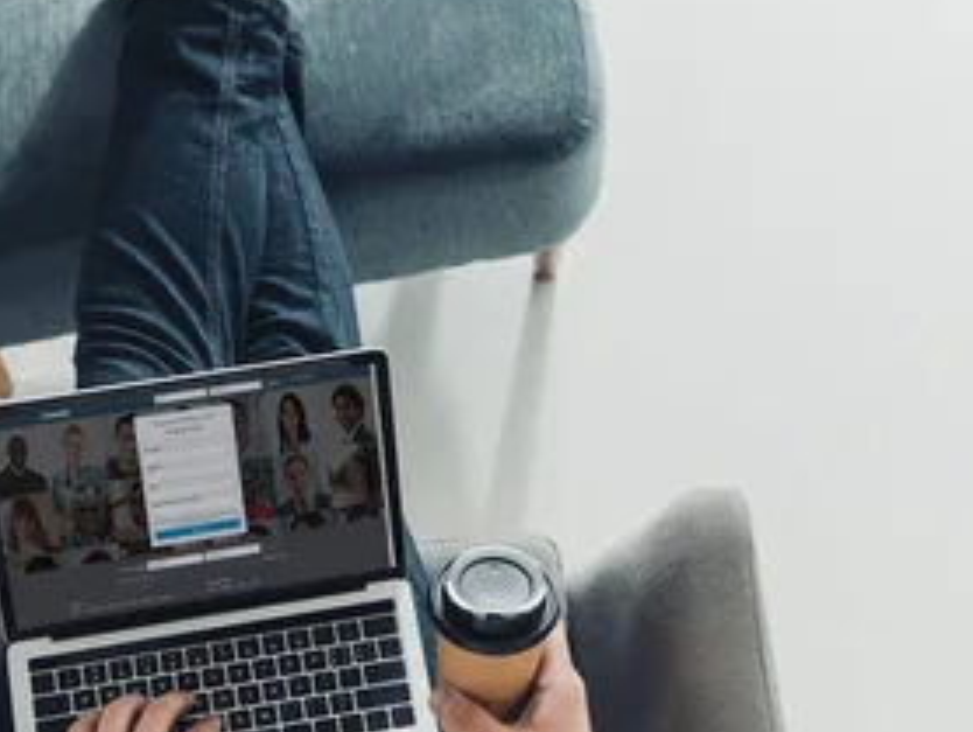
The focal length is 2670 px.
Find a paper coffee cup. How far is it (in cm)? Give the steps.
Location: (495, 625)
Endpoints: (491, 712), (498, 548)
Size in the image = sqrt((498 - 491)^2 + (712 - 548)^2) = 164 px
Physical size: about 10.4 cm
Distance = focal length * physical size / size in the image = 2670 * 10.4 / 164 = 169.3 cm
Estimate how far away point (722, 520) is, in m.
1.84
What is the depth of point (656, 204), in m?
2.57
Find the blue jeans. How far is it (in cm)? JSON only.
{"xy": [236, 299], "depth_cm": 204.6}
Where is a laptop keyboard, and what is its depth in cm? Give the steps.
Location: (243, 681)
Endpoints: (33, 702), (404, 670)
Size in the image = sqrt((404 - 33)^2 + (702 - 670)^2) = 372 px
Physical size: about 26.6 cm
Distance = focal length * physical size / size in the image = 2670 * 26.6 / 372 = 190.9 cm
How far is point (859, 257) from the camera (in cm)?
254.5
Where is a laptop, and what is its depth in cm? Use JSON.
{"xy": [222, 597], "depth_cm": 191.9}
